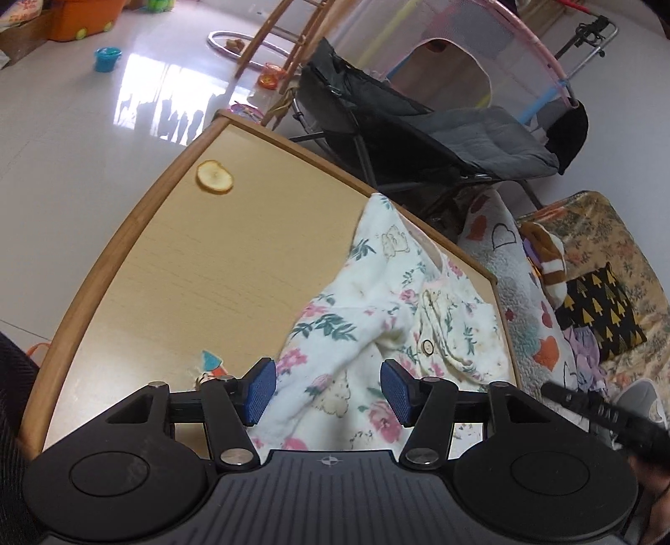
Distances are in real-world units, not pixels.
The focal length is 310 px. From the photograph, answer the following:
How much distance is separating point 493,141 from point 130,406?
3.803 ft

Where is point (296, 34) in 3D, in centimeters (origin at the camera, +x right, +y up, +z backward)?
(-20.0, 150.0, -137.6)

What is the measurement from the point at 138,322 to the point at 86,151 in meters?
0.94

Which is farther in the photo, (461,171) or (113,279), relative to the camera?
(461,171)

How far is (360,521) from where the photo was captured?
0.04 metres

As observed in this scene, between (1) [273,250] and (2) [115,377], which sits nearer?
(2) [115,377]

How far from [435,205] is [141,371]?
1375mm

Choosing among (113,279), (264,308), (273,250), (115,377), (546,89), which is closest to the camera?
(115,377)

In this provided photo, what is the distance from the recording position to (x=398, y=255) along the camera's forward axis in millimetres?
303

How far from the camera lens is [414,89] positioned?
126.2 cm

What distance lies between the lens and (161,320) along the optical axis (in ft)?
0.54

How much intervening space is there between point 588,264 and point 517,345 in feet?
2.30

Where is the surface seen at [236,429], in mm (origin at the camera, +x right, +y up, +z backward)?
(-24, -35, -72)

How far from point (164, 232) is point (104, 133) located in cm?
97.9

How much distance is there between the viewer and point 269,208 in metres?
0.27

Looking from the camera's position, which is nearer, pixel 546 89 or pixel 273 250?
pixel 273 250

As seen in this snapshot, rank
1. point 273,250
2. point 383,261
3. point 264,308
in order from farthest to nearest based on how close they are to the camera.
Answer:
point 383,261
point 273,250
point 264,308

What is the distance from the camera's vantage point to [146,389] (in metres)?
0.09

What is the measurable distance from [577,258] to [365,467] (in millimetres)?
1588

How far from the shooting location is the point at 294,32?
1.45m

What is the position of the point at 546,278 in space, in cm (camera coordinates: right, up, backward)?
(84.0, 4.7, -101.4)

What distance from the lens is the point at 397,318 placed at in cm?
25.6

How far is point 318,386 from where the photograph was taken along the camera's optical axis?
0.19 meters
